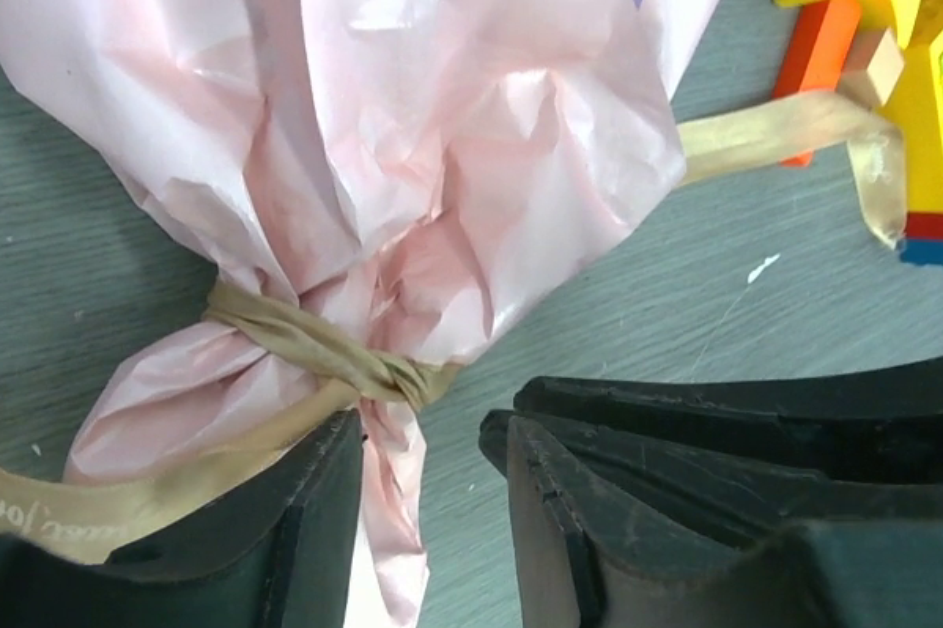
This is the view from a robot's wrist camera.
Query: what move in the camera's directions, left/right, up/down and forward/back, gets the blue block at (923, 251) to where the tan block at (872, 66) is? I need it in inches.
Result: 3.2 left; 2.8 up; 3.2 back
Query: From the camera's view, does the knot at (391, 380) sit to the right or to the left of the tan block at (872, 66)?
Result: left
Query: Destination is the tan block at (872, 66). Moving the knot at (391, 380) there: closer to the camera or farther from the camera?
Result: farther
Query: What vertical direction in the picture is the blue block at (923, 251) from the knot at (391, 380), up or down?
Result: up
